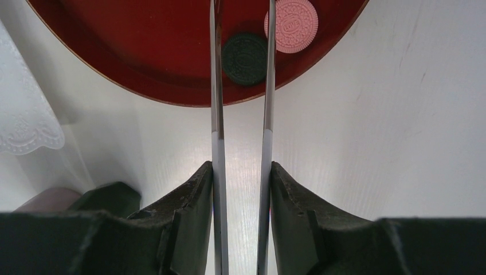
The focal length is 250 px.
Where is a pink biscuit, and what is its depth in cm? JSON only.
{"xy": [297, 20], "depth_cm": 20.4}
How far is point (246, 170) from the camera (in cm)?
29.0
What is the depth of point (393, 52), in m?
0.216
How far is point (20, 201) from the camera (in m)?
0.358
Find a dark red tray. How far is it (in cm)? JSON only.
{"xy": [138, 40], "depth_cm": 23.2}
